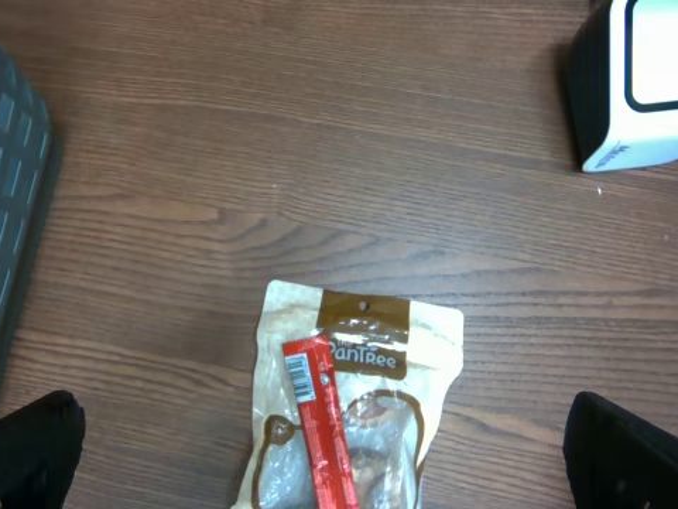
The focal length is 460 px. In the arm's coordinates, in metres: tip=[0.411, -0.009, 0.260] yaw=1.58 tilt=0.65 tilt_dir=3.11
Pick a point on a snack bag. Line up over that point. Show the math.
Snack bag: pixel (396, 338)
Spot straight below the gripper: (306, 368)
Offset right in the picture: about 0.066 m
Offset up in the picture: about 0.022 m
Picture right, in the arm's axes = (cos(yaw), sin(yaw)) = (cos(1.58), sin(1.58)) = (-0.009, 1.000)
Picture up, in the arm's axes = (-sin(yaw), cos(yaw)) = (-1.000, -0.009)
Move = offset right * picture right + offset up * picture up = 0.066 * (-0.009, 1.000) + 0.022 * (-1.000, -0.009) = (-0.023, 0.066) m
New position = tip + move = (0.411, -0.009) + (-0.023, 0.066) = (0.388, 0.057) m
Distance to move = sqrt((-0.023)^2 + 0.066^2) = 0.070 m
Lined up already (within 0.02 m)? 0.070 >= 0.02, so no
